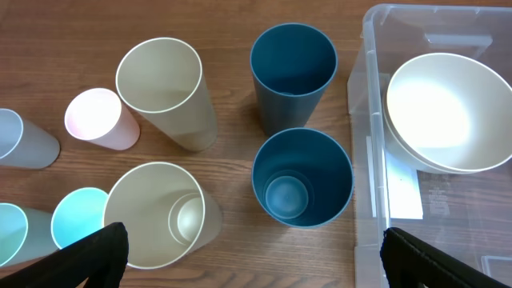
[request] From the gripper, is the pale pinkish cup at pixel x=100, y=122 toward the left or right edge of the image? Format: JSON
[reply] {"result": "left"}
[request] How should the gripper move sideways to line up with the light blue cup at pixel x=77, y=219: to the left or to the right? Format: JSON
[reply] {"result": "left"}
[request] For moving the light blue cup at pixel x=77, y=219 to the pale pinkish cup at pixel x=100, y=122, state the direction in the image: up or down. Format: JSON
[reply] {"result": "up"}
